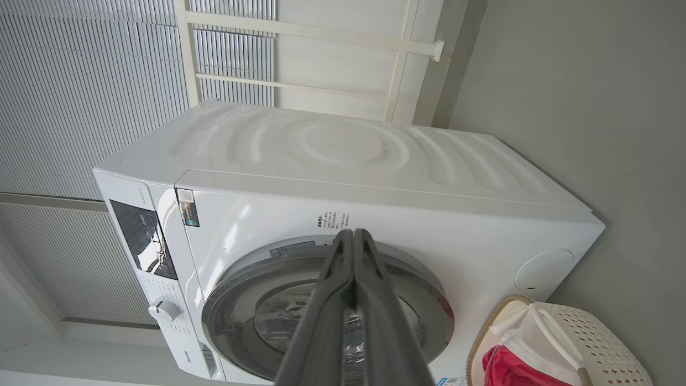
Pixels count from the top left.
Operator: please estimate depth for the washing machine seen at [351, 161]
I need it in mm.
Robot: Close to 532 mm.
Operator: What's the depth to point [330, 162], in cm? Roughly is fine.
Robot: It's about 52 cm away.
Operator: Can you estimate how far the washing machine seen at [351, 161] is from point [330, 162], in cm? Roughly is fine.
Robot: Somewhere around 4 cm.
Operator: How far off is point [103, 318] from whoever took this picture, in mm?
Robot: I'd estimate 1939 mm.
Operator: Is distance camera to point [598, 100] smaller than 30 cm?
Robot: nope
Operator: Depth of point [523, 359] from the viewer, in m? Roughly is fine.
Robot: About 0.41 m from the camera.
